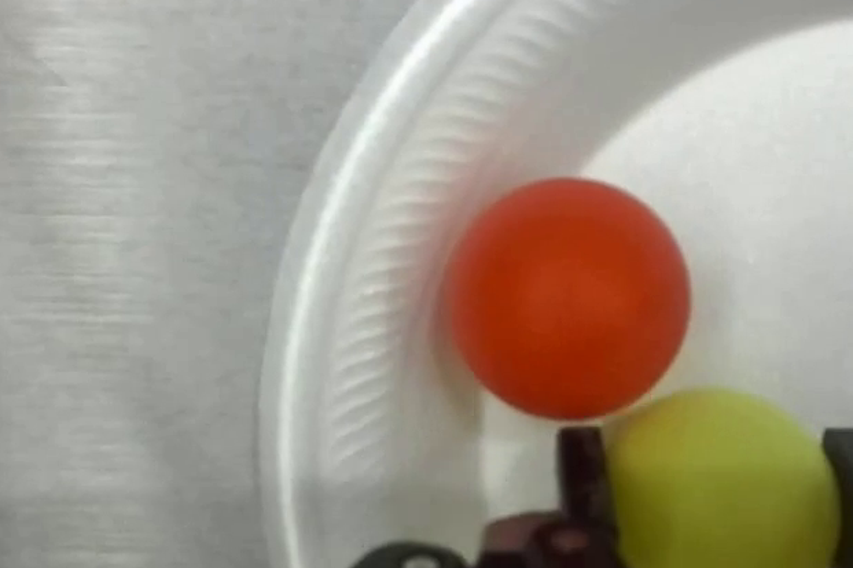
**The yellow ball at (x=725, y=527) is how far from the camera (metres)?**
Looks like 0.155 metres.

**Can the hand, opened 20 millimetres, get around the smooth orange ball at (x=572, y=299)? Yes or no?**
No

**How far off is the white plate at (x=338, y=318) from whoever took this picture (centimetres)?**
Roughly 16.3 centimetres.

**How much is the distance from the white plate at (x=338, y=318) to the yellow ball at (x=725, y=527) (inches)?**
Straight line: 2.7 inches.

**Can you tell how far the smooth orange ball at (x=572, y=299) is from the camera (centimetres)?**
15.4 centimetres.

